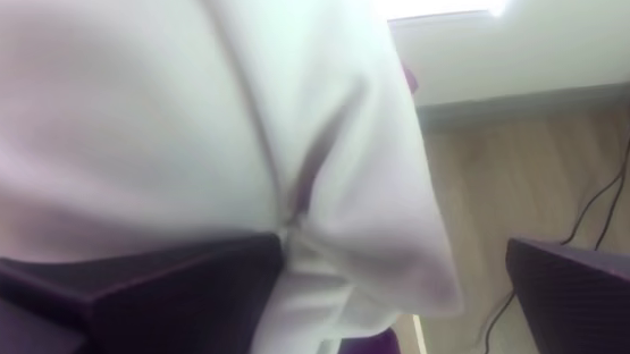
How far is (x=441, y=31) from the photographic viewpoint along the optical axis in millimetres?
749

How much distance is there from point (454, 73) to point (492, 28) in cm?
16.6

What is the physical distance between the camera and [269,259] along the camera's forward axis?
10.2cm

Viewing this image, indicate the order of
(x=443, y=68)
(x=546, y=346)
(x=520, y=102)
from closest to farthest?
(x=546, y=346)
(x=443, y=68)
(x=520, y=102)

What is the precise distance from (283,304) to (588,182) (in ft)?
3.954

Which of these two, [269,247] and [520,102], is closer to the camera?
[269,247]

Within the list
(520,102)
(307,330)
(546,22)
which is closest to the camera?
(307,330)

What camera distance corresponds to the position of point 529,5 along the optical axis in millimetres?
661

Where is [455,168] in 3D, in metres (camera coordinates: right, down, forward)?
(0.404, -0.022, 1.074)

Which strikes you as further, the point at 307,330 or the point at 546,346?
the point at 307,330

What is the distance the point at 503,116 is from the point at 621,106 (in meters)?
0.483

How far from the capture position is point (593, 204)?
951 millimetres

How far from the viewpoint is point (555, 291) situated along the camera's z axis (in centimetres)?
7.4

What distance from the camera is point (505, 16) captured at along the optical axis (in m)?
0.696

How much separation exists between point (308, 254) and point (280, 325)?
0.071ft

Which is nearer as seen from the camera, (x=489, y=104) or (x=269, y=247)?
(x=269, y=247)

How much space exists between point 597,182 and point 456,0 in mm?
763

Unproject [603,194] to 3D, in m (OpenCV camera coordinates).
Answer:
(0.868, 0.071, 0.953)

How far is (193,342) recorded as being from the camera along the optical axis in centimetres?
7.1

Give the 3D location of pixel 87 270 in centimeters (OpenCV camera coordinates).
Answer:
(-4.0, 1.7, 5.9)

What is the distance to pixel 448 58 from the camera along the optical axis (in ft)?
2.726

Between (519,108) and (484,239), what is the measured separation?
40.6 centimetres

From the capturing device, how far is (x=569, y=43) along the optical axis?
76.3 centimetres
